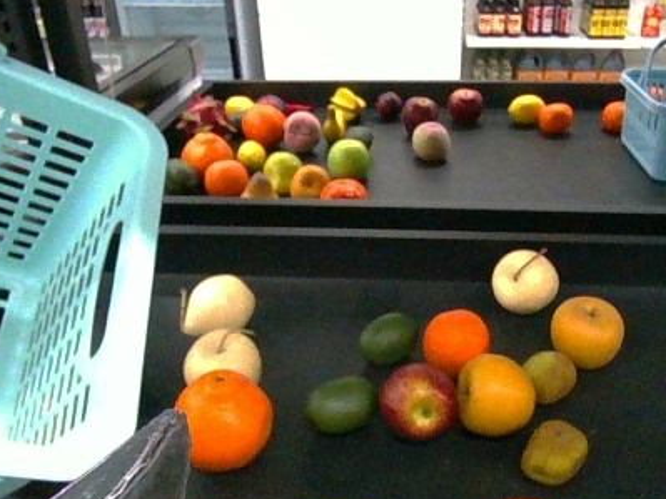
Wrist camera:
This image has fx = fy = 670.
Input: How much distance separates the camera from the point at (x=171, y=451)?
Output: 9.5 centimeters
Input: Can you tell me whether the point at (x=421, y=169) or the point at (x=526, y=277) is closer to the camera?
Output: The point at (x=526, y=277)
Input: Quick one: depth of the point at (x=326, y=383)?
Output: 79.5 centimeters
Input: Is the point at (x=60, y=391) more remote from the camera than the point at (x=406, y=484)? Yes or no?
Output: No
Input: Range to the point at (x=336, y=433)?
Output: 71.2 centimeters
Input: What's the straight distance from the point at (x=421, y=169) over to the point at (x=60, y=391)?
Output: 103.7 centimeters
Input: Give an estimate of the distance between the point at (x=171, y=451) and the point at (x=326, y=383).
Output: 71.3 centimeters
